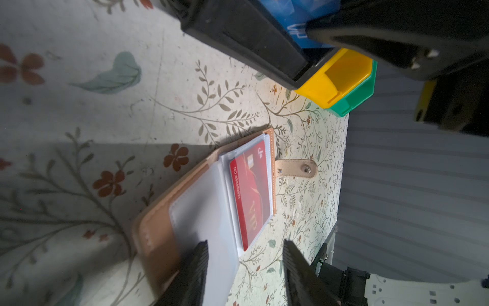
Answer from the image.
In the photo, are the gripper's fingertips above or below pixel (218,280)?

above

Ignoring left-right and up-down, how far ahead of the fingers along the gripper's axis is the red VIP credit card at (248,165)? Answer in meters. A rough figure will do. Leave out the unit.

0.07

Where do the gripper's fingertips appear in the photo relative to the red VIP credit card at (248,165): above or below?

below

